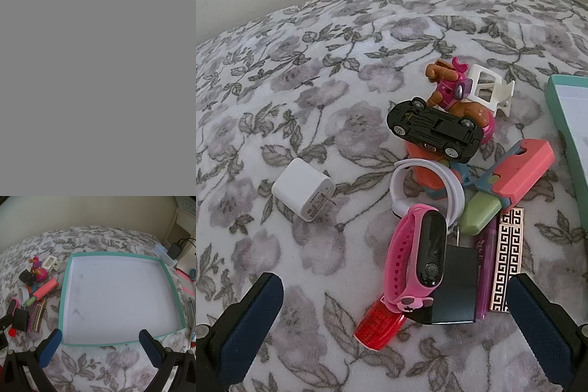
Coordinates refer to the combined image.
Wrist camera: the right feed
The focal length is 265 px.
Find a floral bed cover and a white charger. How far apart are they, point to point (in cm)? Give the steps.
Floral bed cover: pixel (230, 171), depth ≈ 27.7 cm
White charger: pixel (304, 187), depth ≈ 21.5 cm
Gap across the image ≈ 12.4 cm
Depth gap = 27.7 - 21.5 = 6.2 cm
Distance = sqrt(gap across the image^2 + depth gap^2) = sqrt(12.4^2 + 6.2^2) = 13.9 cm
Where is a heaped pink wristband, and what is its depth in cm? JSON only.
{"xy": [416, 253], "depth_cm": 13.9}
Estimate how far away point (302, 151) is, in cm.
26.4
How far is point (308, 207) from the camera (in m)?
0.217
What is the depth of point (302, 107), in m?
0.292
